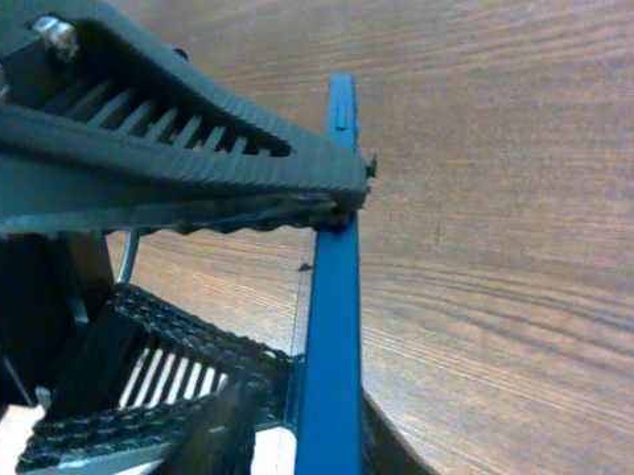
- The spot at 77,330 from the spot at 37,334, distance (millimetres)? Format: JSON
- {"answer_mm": 17}
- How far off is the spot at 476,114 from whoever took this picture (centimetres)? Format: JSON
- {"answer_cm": 27.9}
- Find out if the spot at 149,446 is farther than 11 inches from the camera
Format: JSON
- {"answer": false}
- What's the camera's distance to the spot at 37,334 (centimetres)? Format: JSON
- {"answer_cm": 11.9}
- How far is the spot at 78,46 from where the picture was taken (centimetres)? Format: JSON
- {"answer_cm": 8.0}
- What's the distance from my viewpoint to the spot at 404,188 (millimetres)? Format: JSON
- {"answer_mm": 298}
